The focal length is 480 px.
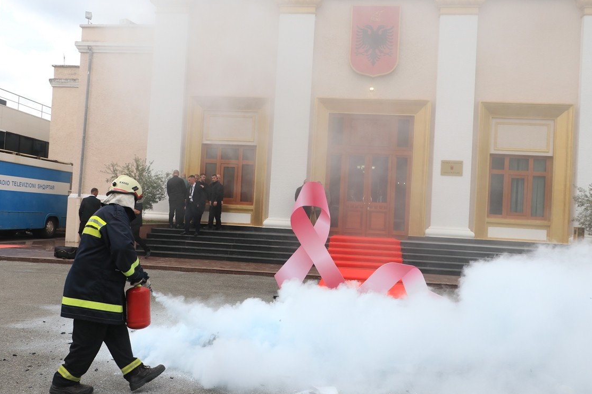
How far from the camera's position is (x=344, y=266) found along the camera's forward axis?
1040 centimetres

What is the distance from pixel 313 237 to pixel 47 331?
2796 mm

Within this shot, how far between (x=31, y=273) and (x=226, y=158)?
20.2 feet

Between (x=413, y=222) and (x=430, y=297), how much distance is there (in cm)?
864

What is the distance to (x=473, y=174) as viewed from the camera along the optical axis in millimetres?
12304

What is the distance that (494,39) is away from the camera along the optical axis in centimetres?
1177

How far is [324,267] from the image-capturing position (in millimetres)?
4900

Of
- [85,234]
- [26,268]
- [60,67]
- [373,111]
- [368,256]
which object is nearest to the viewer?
[85,234]

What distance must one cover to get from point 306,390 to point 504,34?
10955 millimetres

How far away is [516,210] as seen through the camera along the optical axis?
12.5 m

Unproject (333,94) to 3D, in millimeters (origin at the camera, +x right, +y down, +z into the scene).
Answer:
(986, -2710, 12671)

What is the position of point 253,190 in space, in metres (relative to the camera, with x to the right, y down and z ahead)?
(-1.18, -0.17, 13.26)

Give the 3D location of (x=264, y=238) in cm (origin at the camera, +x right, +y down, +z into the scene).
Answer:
(-79, 102, 1183)

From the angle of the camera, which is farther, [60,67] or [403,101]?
[60,67]

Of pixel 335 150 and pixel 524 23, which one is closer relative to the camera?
pixel 524 23

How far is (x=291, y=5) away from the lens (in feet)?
40.7

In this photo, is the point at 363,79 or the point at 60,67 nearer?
the point at 363,79

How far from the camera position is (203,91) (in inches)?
504

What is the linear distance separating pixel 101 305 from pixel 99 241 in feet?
1.39

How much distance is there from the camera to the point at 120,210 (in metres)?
3.30

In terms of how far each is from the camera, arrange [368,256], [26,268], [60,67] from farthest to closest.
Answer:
[60,67], [368,256], [26,268]

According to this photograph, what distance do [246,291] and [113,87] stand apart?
1018 cm

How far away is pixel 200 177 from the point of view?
1181 cm
